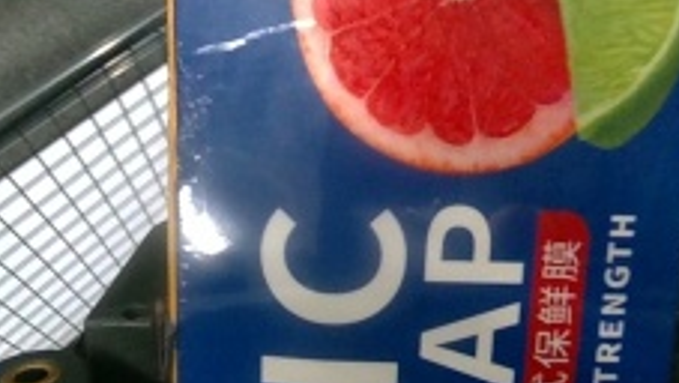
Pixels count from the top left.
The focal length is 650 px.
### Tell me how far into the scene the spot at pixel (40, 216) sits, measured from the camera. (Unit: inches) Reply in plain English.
The camera is 14.9 inches from the spot at pixel (40, 216).

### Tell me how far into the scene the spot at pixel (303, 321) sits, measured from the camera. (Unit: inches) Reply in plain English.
The camera is 2.3 inches from the spot at pixel (303, 321).

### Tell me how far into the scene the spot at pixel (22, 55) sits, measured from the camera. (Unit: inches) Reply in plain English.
The camera is 46.3 inches from the spot at pixel (22, 55).

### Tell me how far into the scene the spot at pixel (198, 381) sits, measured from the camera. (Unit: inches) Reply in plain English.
The camera is 2.4 inches from the spot at pixel (198, 381).

